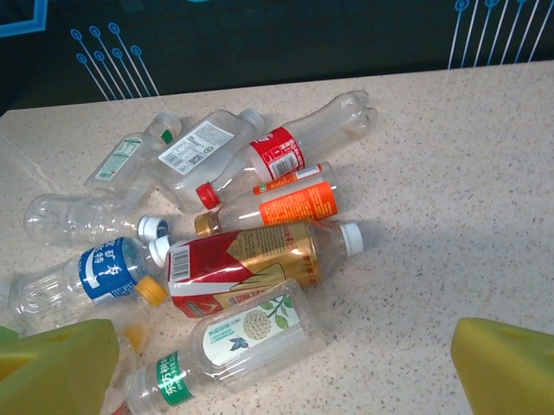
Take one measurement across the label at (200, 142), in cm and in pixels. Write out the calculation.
True size ≈ 8.3 cm
Edge pixels: (170, 167), (219, 128)
Size in pixels = √((219 - 170)² + (167 - 128)²) = 63 px
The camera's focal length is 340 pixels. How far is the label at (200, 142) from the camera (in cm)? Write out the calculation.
Depth = focal length · true size / size in pixels = 340 · 8.3 / 63 = 44.8 cm
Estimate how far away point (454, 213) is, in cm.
35.7
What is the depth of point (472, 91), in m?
0.467
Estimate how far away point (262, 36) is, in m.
0.520
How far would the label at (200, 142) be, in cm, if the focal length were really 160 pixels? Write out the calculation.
Depth = focal length · true size / size in pixels = 160 · 8.3 / 63 = 21.1 cm
